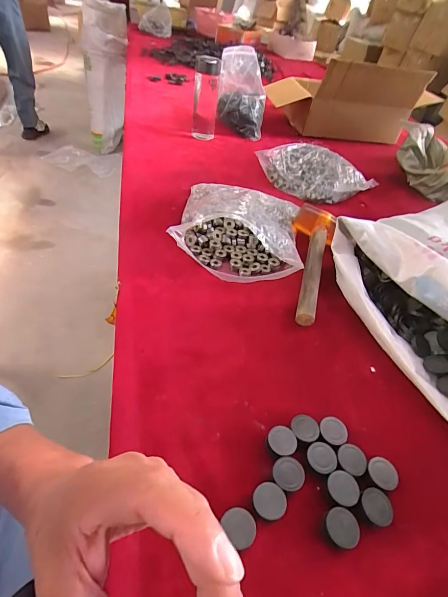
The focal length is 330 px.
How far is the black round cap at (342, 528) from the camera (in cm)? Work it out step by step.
Edge pixels: (342, 507), (342, 549)
Actual size ~ 4.1 cm
Apparent size = 549 - 507 = 42 px
Depth = focal length * actual size / apparent size = 330 * 4.1 / 42 = 32.2 cm
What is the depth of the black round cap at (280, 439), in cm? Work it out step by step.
Edge pixels: (281, 425), (281, 456)
Actual size ~ 3.5 cm
Apparent size = 456 - 425 = 31 px
Depth = focal length * actual size / apparent size = 330 * 3.5 / 31 = 37.3 cm
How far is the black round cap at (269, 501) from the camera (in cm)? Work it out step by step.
Edge pixels: (269, 482), (269, 521)
Actual size ~ 3.9 cm
Apparent size = 521 - 482 = 39 px
Depth = focal length * actual size / apparent size = 330 * 3.9 / 39 = 33.0 cm
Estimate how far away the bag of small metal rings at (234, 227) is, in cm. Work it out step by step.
Edge pixels: (166, 232), (293, 232)
Actual size ~ 24.4 cm
Apparent size = 293 - 166 = 127 px
Depth = focal length * actual size / apparent size = 330 * 24.4 / 127 = 63.4 cm
